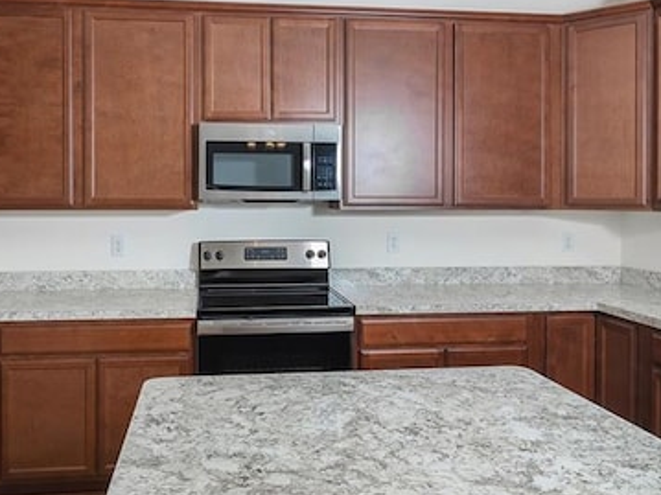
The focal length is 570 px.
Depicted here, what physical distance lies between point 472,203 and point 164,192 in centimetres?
163

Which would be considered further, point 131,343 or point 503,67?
point 503,67

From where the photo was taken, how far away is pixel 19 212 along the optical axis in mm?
2906

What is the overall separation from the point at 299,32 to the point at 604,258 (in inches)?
91.1

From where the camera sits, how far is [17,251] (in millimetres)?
2927

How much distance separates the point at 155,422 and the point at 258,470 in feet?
1.09

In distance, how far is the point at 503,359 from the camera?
9.68ft

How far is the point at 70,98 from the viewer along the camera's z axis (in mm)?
2639

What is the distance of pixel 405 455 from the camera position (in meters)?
1.18

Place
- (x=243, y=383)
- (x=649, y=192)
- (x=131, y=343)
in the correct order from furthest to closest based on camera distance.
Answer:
(x=649, y=192) → (x=131, y=343) → (x=243, y=383)

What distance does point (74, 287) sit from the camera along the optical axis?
2.99 metres

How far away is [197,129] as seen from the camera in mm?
2793

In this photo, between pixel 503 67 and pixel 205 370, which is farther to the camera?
pixel 503 67

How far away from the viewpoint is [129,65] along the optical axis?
270cm

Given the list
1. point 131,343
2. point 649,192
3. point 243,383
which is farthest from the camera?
point 649,192

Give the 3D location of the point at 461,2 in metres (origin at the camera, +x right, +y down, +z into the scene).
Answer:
(0.77, -1.46, 3.39)

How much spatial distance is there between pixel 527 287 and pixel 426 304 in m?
0.89

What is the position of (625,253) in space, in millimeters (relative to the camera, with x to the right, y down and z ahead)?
(1759, 18, 3683)

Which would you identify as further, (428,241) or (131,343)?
(428,241)

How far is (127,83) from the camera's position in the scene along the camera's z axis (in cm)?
270

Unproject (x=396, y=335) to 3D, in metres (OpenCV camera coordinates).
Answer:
(0.30, 0.41, 2.81)

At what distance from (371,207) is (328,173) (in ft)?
1.00

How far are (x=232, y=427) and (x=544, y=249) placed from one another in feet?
9.25
